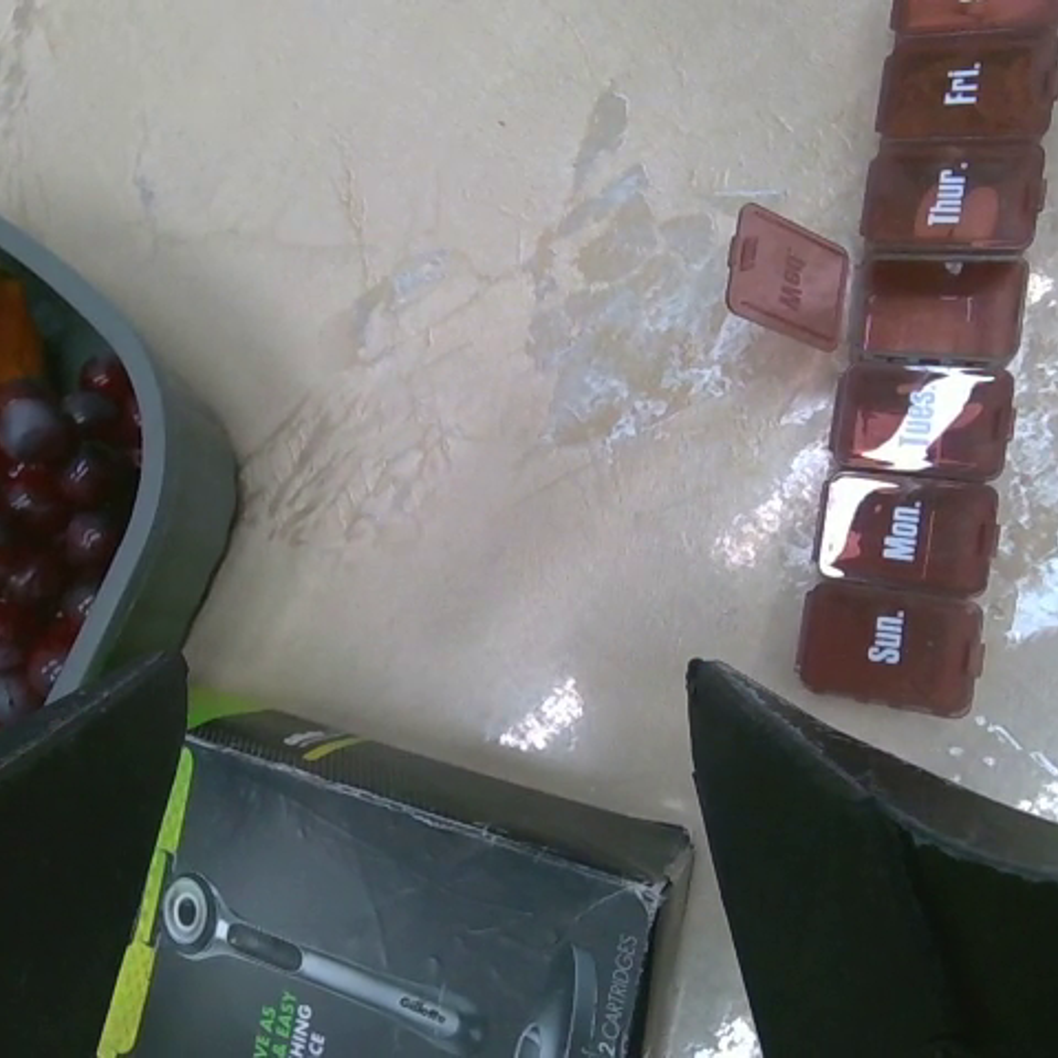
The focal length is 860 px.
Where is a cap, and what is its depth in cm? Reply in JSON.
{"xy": [895, 649], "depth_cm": 20.4}
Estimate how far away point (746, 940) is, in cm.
11.6
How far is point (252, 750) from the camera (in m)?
0.238
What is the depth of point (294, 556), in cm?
30.0
